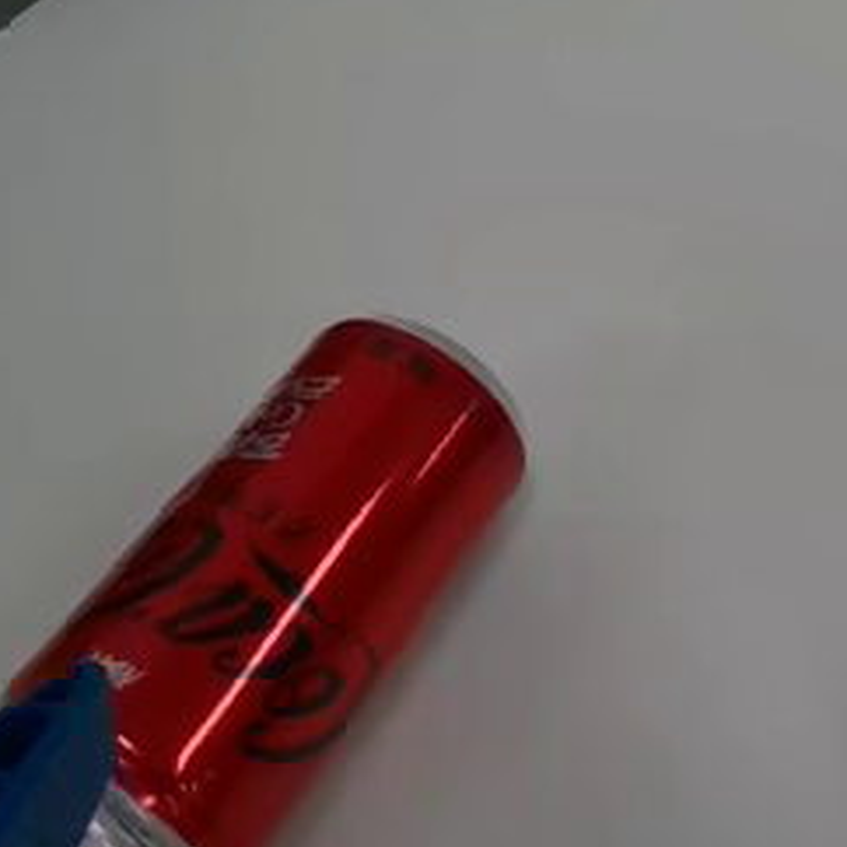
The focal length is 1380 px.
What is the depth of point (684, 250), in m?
0.359
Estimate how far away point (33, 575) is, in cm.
29.6
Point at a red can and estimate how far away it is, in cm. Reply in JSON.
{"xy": [260, 610], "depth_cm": 23.2}
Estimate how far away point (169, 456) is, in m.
0.317
